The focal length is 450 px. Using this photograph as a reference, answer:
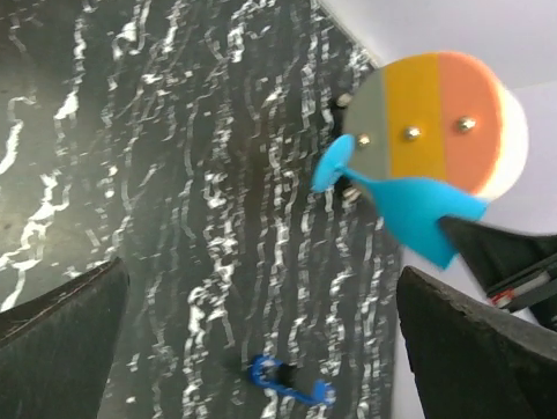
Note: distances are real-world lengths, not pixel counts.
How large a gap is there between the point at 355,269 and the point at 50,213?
1.714ft

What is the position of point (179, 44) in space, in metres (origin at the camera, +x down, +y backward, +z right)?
(-0.183, -0.500, -0.110)

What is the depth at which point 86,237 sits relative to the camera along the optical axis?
1.312 ft

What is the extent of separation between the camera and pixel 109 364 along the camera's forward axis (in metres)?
0.132

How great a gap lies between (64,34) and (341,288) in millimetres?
531

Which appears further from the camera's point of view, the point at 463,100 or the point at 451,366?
the point at 463,100

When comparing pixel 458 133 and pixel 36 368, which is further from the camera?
pixel 458 133

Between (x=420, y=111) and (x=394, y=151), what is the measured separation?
6.5 centimetres

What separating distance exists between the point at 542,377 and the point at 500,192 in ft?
2.189

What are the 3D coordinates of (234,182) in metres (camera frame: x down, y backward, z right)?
(-0.033, -0.556, -0.055)

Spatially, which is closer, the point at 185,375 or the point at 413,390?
the point at 185,375

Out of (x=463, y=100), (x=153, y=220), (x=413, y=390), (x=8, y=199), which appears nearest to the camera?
(x=8, y=199)

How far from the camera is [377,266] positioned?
32.97 inches

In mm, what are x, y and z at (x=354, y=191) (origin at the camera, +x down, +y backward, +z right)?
(-29, -744, 123)

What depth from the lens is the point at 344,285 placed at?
2.447 ft

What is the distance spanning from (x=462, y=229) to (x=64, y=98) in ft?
1.241

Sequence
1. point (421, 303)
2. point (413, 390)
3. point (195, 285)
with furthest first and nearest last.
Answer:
point (413, 390) → point (195, 285) → point (421, 303)

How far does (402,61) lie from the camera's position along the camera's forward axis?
671 mm

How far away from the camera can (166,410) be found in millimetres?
455

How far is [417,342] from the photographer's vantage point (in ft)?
0.418

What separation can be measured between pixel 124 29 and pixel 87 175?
154 millimetres

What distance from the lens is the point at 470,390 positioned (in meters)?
0.095

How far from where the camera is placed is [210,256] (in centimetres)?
51.7
